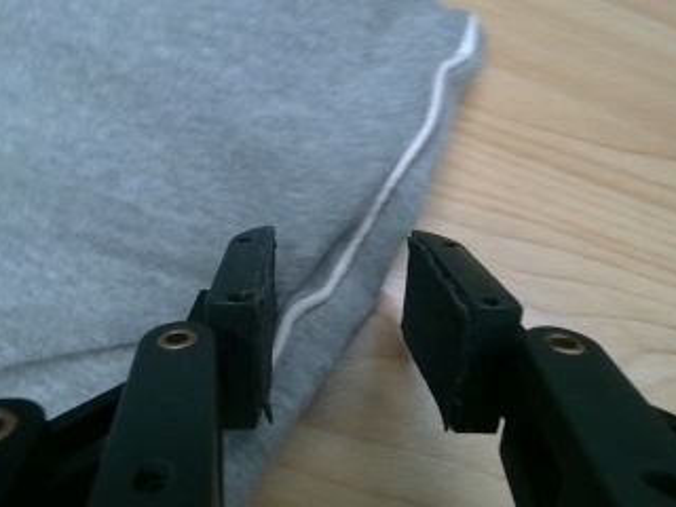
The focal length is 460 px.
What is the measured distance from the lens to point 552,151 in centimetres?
14.5

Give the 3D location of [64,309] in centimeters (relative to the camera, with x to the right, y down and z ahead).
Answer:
(-5.9, 1.2, 9.4)

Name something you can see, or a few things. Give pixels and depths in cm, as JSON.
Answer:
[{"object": "white piping", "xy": [404, 159], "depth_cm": 12.1}]

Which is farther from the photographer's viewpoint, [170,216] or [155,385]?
[170,216]

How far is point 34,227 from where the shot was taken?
0.336 feet

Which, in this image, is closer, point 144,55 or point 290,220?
point 290,220

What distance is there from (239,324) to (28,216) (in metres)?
0.069

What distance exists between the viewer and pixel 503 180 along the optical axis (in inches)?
5.46

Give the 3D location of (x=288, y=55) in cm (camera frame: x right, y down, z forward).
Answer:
(-1.6, -6.2, 14.2)

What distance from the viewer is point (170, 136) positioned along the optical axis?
0.120 metres

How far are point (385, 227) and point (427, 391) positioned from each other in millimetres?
41

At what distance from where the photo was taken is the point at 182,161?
0.116 m

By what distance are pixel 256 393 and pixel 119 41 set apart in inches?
4.86

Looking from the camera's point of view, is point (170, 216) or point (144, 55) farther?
point (144, 55)

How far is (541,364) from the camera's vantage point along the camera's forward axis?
0.067 meters

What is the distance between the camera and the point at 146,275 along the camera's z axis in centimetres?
9.8

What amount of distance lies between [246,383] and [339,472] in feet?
0.132

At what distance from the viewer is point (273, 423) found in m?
0.089
